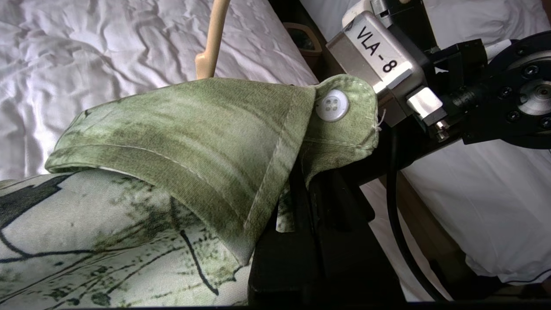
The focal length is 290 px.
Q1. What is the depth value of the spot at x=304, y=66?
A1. about 0.737 m

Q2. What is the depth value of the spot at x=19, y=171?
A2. about 0.367 m

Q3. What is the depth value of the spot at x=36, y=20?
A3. about 0.531 m

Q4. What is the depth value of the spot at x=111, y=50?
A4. about 0.543 m

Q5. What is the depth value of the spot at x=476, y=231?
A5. about 0.920 m

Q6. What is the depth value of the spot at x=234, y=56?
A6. about 0.649 m

